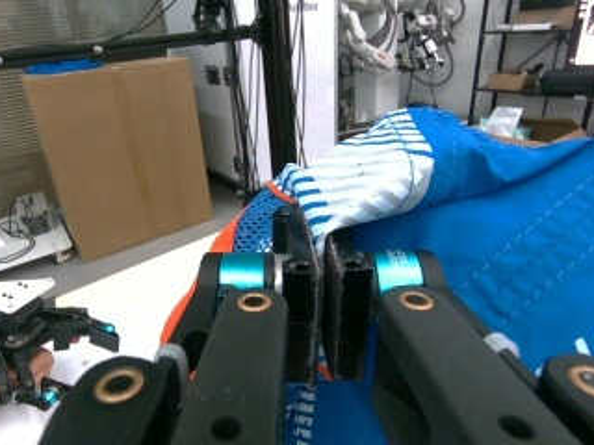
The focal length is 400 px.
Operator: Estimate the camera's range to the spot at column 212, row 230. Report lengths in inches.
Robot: 87.9 in.
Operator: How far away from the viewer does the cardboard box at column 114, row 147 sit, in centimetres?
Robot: 186.0 cm.
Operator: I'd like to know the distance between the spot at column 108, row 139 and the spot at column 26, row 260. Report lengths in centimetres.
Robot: 70.1 cm.
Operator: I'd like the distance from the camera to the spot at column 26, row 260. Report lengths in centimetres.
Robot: 182.9 cm.
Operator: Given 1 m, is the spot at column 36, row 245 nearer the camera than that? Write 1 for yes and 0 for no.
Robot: 0
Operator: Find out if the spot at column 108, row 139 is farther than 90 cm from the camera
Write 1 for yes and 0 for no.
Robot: 1
